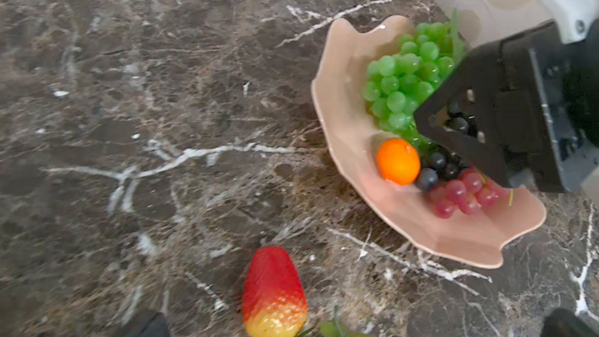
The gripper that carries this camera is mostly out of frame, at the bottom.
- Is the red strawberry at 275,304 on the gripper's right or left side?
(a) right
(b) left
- (b)
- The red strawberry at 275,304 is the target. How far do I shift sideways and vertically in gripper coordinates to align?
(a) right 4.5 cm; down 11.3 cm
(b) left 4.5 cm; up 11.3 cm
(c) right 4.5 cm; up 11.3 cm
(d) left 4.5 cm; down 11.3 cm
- (d)
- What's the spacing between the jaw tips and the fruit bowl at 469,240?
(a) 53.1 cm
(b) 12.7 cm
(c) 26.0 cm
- (c)
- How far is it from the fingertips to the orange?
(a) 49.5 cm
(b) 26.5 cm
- (b)
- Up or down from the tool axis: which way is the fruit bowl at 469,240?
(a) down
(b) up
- (a)
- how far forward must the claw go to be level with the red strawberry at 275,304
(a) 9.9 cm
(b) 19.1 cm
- (a)
